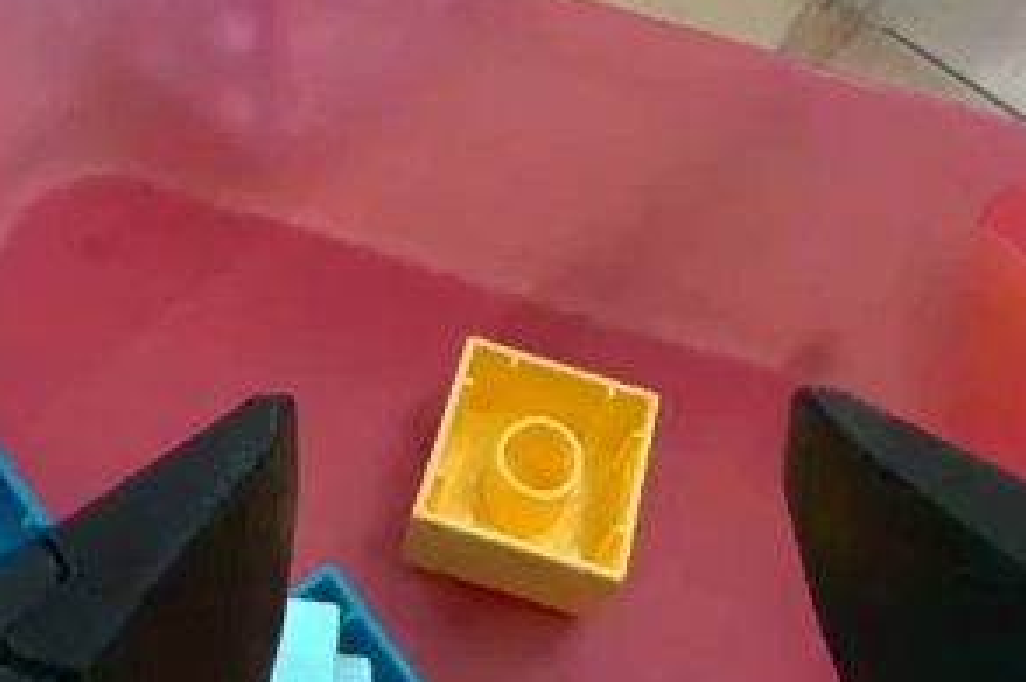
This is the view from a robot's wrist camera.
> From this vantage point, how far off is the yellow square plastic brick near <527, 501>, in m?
0.167 meters from the camera.
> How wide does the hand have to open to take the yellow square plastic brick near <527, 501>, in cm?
It measures about 3.1 centimeters.
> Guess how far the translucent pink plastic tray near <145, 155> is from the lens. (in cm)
Approximately 21.6 centimeters.
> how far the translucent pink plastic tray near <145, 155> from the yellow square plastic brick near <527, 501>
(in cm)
Straight line: 10.1 centimeters.
